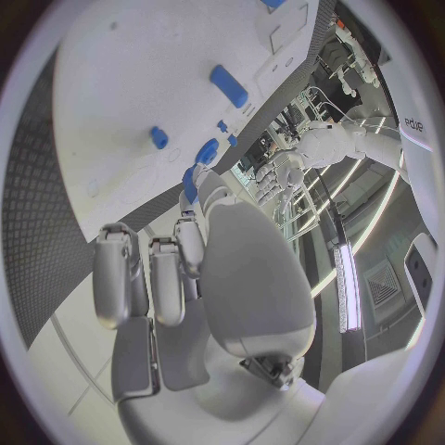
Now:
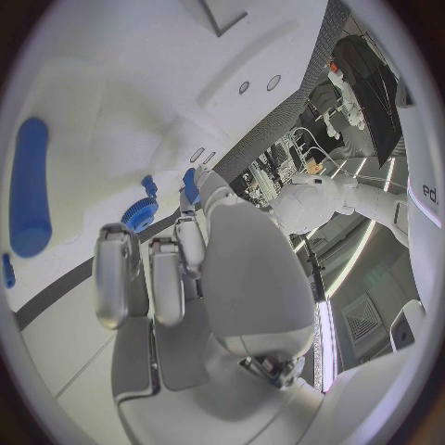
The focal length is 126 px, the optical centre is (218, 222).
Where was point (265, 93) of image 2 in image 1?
[285, 68]
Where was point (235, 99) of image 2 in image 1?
[270, 74]
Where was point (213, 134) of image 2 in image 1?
[256, 96]
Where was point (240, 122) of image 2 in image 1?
[270, 88]
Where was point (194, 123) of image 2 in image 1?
[250, 89]
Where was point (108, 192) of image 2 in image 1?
[204, 124]
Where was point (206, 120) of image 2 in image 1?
[255, 87]
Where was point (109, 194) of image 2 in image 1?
[204, 126]
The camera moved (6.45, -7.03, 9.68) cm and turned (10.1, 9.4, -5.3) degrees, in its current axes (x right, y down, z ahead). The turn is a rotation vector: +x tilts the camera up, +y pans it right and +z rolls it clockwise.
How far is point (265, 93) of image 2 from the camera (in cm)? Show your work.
Match in image 1: (285, 68)
Lens distortion: too large to triangulate
Depth by eye ≈ 12.4 cm
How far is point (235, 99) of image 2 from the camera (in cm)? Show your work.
Match in image 1: (270, 74)
Lens distortion: too large to triangulate
Depth by eye ≈ 10.9 cm
